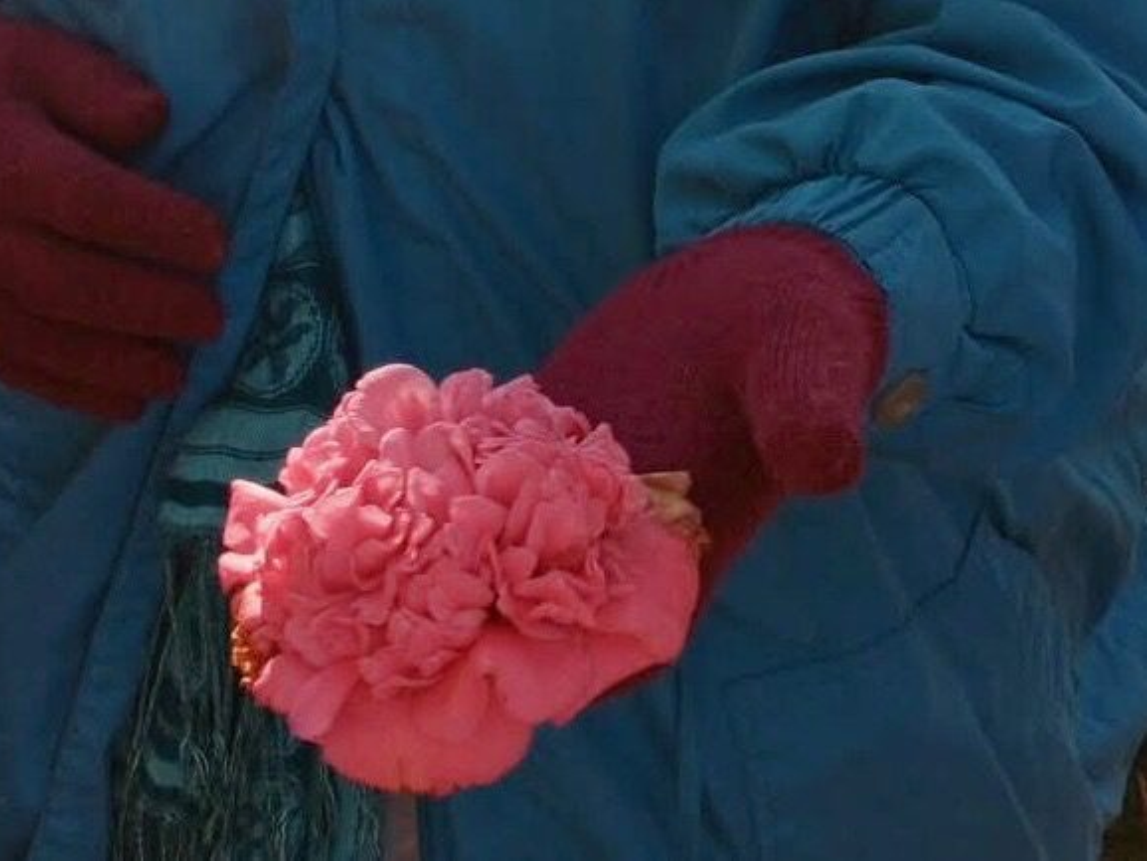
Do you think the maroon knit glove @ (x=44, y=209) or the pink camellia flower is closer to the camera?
the pink camellia flower
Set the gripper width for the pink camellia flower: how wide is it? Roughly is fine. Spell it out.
thirteen centimetres
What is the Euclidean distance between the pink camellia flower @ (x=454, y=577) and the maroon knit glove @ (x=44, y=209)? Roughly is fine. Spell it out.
twenty-eight centimetres
